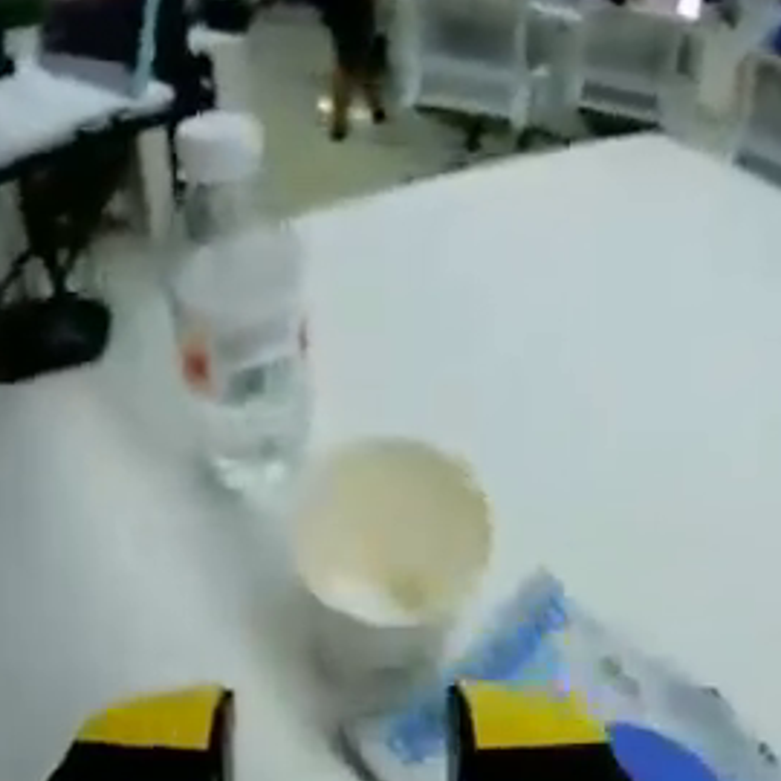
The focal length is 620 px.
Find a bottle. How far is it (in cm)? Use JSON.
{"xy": [238, 258], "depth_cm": 21.9}
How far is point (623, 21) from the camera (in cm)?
202.8
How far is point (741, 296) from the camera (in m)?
0.431
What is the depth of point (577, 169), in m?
0.646
